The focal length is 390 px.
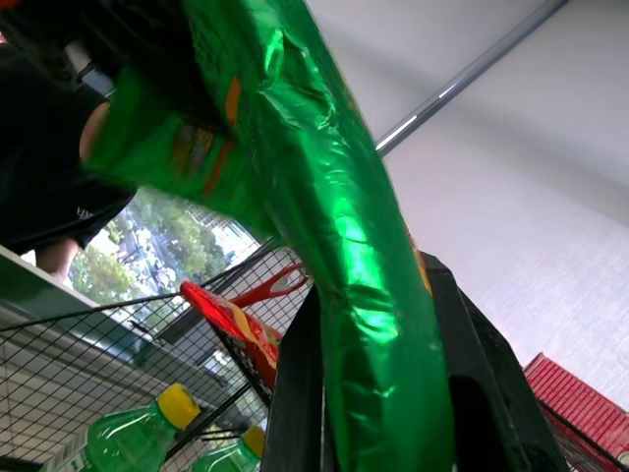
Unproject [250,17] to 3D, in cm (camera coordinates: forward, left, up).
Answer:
(6.3, 1.0, 3.6)

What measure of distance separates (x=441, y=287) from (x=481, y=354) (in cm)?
1.4

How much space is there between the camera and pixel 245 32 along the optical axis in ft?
0.21

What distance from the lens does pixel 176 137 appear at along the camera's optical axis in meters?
0.16

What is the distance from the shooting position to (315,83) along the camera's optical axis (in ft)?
0.20

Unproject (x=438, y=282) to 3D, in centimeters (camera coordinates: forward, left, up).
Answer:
(7.3, -2.4, -0.9)

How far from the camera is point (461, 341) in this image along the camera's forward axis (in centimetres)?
6.5

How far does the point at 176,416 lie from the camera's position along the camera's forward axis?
277mm

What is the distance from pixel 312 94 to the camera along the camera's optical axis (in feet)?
0.20

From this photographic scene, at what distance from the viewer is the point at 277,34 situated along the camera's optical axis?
0.06 metres

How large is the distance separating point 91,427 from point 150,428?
0.129ft

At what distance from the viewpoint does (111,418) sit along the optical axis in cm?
27.1

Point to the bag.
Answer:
(344, 226)
